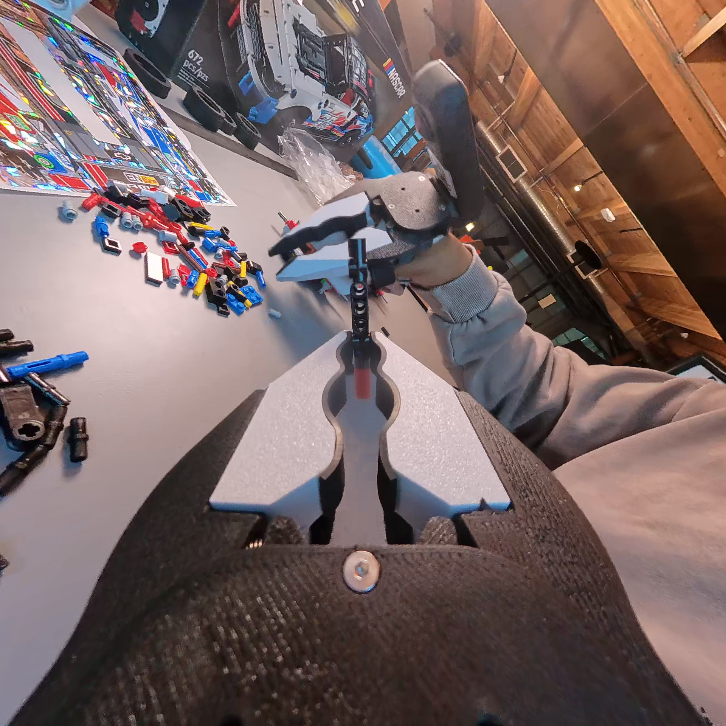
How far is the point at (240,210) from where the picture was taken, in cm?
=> around 32.4 cm
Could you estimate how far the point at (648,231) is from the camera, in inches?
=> around 143.3 in
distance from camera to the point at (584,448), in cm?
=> around 37.4 cm
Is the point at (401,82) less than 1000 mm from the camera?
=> yes
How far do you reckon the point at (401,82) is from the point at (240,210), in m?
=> around 0.503 m
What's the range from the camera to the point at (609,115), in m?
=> around 3.230 m
